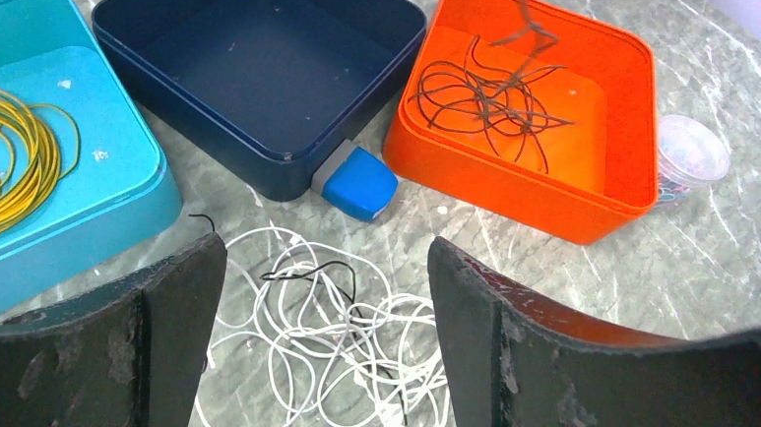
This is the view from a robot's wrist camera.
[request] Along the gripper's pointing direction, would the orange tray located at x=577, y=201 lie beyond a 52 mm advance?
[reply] Yes
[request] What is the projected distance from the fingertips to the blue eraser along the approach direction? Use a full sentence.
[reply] The approach-axis offset between the TCP and the blue eraser is 113 mm.
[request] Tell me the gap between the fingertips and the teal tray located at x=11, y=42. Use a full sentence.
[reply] The teal tray located at x=11, y=42 sits 312 mm from the gripper's fingertips.
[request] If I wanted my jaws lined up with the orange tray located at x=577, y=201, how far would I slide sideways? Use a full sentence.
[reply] The left-right offset of the orange tray located at x=577, y=201 with respect to the end effector is 161 mm right.
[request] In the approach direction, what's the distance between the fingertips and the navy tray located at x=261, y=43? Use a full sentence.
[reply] The axial distance from the jaws to the navy tray located at x=261, y=43 is 253 mm.
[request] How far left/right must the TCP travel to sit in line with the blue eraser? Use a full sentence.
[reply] The side-to-side move that centers the gripper on the blue eraser is 13 mm right.
